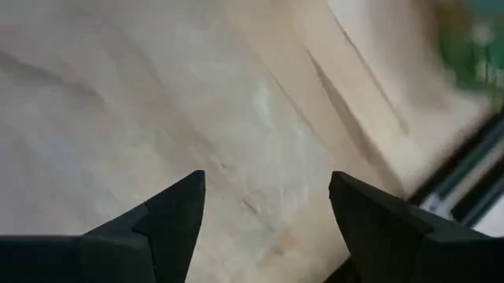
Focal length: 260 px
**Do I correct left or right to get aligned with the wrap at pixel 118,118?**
left

